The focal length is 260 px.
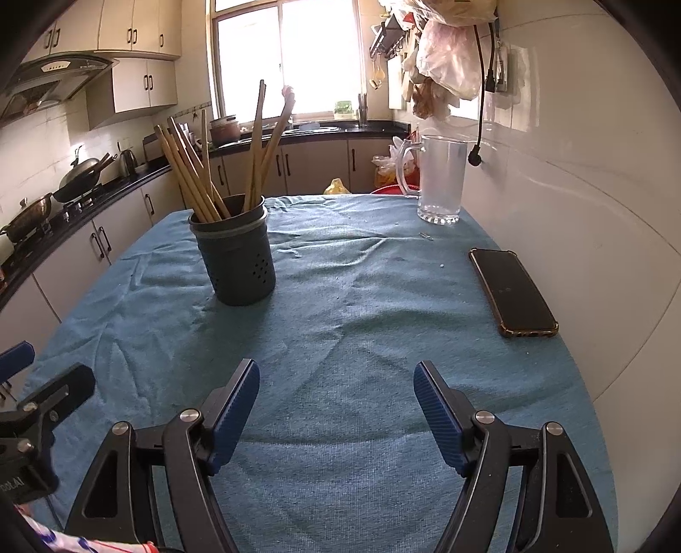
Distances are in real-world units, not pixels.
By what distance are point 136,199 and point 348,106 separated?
5.003ft

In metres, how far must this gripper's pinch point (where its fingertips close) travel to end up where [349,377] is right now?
0.079

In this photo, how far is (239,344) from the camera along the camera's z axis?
0.232 meters

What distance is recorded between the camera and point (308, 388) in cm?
19.5

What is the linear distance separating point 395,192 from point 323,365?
822 mm

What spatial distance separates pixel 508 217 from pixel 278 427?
0.574m

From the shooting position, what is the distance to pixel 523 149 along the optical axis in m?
0.357

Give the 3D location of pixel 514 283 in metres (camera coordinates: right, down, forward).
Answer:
(0.219, -0.013, 0.267)

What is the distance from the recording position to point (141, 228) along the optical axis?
107.3 centimetres

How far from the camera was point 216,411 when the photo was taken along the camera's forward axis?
0.076 m

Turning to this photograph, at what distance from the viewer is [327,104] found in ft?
5.170

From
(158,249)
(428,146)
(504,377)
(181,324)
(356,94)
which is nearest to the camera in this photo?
(504,377)

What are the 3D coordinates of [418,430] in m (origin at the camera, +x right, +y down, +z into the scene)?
(0.059, 0.096, 0.161)

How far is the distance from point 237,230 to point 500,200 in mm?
557

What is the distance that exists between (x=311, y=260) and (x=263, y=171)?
0.438 feet

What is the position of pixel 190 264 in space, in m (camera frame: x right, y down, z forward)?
(-0.220, -0.045, 0.351)

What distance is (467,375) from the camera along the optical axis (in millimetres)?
192

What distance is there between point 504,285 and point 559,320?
19.0cm

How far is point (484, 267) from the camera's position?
29.8cm

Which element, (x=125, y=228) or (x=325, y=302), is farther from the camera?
(x=125, y=228)

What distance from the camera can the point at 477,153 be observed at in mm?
520

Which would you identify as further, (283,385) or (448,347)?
(448,347)

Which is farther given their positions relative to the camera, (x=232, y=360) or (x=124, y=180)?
(x=124, y=180)

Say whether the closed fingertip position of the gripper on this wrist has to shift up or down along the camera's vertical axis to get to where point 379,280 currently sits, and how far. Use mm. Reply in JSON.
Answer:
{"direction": "up", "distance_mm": 52}

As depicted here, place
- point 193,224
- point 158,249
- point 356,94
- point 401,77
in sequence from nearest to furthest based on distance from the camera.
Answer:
point 193,224 < point 158,249 < point 401,77 < point 356,94

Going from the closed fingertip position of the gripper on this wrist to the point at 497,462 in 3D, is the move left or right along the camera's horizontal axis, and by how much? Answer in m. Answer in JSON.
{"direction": "right", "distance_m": 0.042}

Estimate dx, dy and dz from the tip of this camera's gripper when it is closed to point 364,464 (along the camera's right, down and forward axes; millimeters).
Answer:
(18, 75, 16)
